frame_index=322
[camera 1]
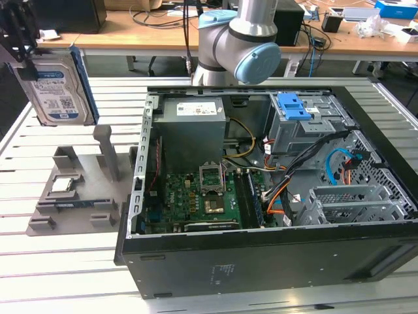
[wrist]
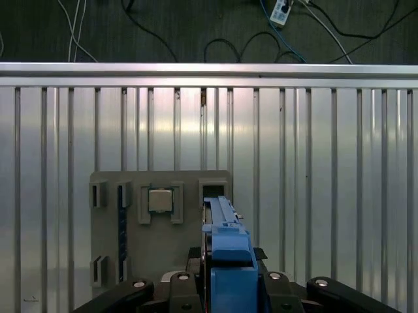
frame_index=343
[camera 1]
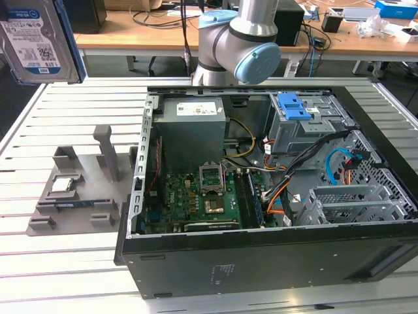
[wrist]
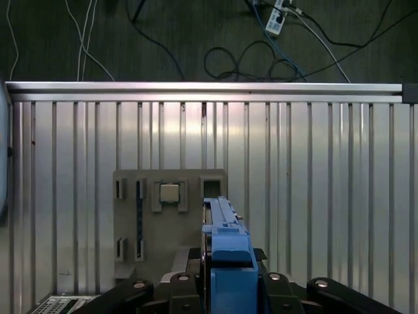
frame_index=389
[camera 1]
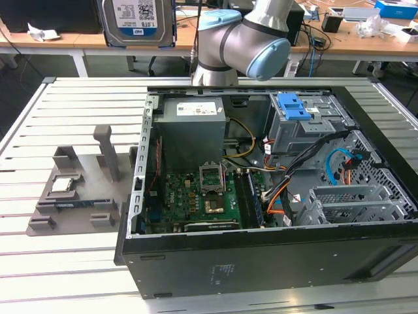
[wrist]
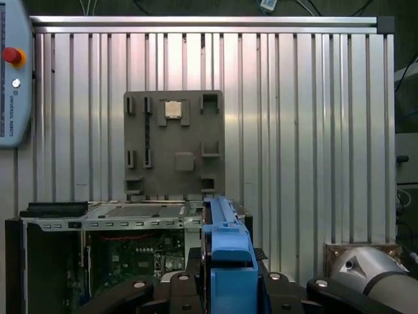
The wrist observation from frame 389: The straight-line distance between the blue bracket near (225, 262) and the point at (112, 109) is 50.6 cm.
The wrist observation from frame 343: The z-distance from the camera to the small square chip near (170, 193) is 46.4 cm.
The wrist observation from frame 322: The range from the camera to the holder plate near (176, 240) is 38.2 cm.
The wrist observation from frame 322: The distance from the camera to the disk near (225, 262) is 11.7 cm.
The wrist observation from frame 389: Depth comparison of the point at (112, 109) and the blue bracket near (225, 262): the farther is the point at (112, 109).
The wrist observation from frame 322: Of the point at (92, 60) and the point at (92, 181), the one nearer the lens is the point at (92, 181).
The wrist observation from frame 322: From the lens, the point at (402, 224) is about 39.9 cm away.
